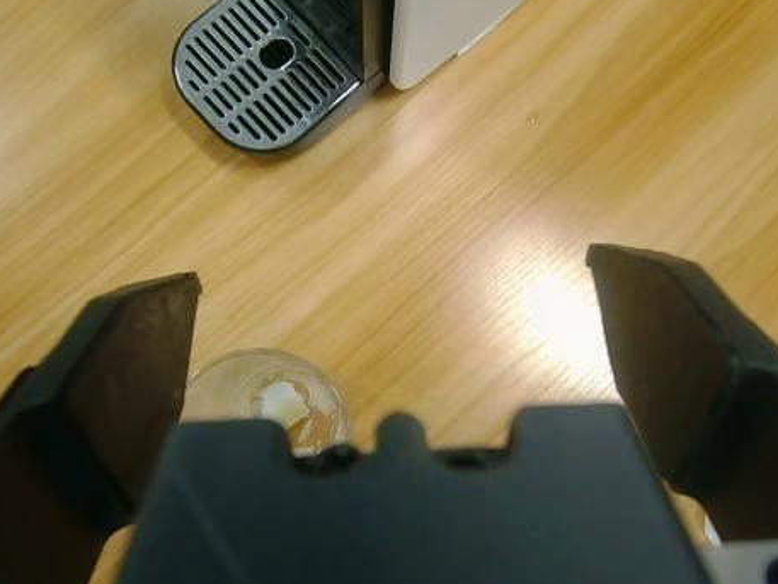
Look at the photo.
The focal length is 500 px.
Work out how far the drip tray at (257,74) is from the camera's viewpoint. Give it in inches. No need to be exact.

It's roughly 10 in from the lens.

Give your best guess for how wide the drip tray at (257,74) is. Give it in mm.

Something like 83 mm.

